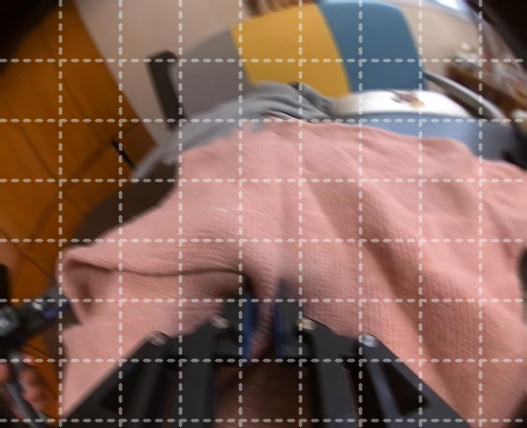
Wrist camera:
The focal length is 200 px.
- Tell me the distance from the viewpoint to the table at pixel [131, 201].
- Roughly 41 cm from the viewpoint.
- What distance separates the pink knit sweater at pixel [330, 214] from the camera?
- Close to 16 cm.
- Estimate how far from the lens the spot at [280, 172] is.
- 22 cm or so.
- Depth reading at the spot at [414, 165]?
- Close to 16 cm.
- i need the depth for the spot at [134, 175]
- I'd estimate 63 cm.
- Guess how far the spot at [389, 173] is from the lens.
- 16 cm, roughly.
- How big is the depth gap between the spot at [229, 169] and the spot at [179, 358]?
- Roughly 13 cm farther from the camera.
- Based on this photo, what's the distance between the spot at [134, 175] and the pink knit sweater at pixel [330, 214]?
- Around 73 cm.
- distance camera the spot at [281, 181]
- Its depth is about 21 cm.
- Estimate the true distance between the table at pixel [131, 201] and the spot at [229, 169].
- Looks like 35 cm.
